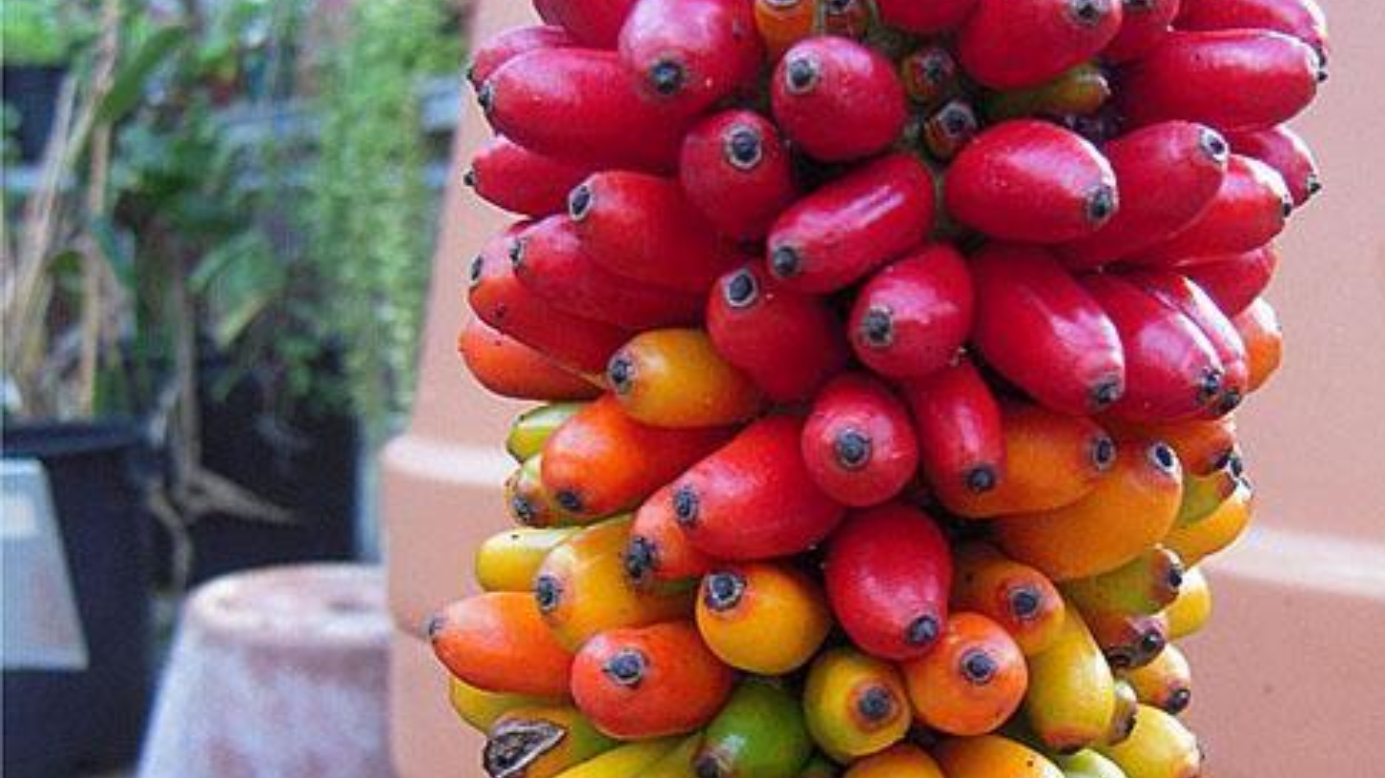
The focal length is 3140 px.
The terracotta pot located at (276, 765) is how far from the camera (inches)?
44.0 inches.
Calculate the distance from the fruit cluster located at (865, 493) to pixel (1151, 470). (in inches)
1.9 inches.
I need to know if the black plastic pot located at (273, 476) is closer than 50 inches to the camera. Return a boolean.
False
From this vantage point, how far off is the fruit cluster (inches)?
19.2 inches.
depth from camera for pixel (1151, 470)
(in inches)
19.8 inches.
Report the depth value at pixel (882, 767). (in inches)
20.1 inches.
Is the camera more than 30 inches away from pixel (656, 38)? Return a boolean.
False
